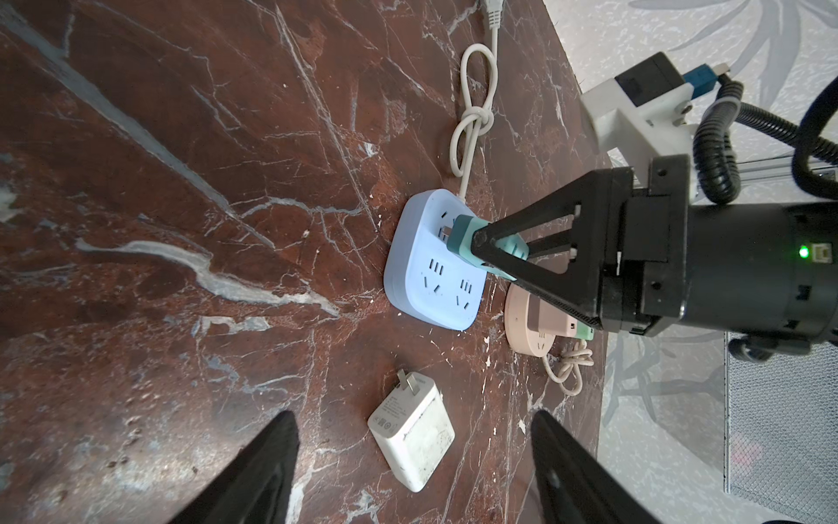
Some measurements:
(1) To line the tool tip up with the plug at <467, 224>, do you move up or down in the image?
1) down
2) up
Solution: 2
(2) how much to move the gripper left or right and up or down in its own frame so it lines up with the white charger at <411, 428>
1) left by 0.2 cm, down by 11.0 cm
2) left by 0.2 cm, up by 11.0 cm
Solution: 1
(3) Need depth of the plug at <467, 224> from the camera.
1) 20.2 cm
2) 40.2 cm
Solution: 1
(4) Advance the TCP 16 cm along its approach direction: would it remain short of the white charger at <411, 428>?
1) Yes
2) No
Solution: 2
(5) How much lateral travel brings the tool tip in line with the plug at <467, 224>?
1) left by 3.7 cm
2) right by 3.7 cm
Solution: 2
